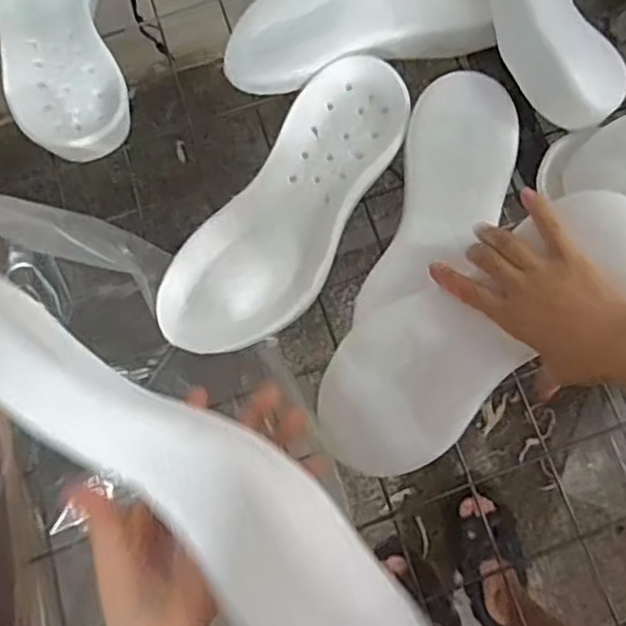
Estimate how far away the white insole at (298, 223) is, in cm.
56.8
